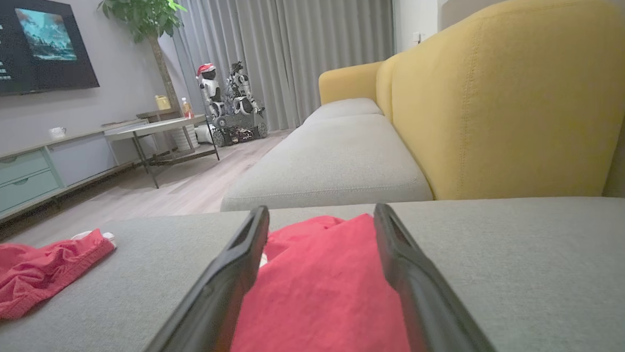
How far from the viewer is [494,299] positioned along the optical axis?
21.5cm

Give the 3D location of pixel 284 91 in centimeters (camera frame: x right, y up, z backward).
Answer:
(-39.8, 118.5, -376.9)

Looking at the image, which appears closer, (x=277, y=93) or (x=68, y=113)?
(x=68, y=113)

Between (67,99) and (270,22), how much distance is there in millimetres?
2417

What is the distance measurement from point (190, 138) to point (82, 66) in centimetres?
122.6

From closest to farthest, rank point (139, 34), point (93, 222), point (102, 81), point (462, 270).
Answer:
point (462, 270)
point (93, 222)
point (102, 81)
point (139, 34)

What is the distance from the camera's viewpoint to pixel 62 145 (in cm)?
192.7

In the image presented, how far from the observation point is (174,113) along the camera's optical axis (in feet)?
9.999

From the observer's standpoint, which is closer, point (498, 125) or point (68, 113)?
point (498, 125)

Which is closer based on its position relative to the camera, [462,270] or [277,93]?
[462,270]

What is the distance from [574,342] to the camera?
0.170m

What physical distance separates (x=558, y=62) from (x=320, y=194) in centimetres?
50.3

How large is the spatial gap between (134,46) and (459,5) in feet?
10.852

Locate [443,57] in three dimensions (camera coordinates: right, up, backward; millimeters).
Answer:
(281, 255, -565)

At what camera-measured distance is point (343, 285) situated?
18.4cm

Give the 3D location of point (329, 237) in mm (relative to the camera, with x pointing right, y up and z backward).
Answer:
(14, -54, -223)

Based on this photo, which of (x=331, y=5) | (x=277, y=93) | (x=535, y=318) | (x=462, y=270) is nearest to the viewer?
(x=535, y=318)

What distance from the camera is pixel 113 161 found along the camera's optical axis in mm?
2305

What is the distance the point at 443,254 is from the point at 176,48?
14.693 ft

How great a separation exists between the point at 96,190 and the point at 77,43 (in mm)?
1324

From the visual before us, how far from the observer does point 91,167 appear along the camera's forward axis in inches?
83.42

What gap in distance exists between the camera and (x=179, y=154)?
10.101 feet

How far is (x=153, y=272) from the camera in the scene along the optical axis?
33.6 centimetres
